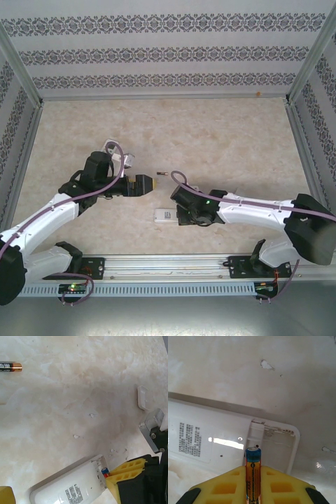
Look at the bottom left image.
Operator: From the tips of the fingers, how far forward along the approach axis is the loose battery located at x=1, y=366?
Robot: Around 142 millimeters.
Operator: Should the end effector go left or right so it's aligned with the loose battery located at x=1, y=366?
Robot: Left.
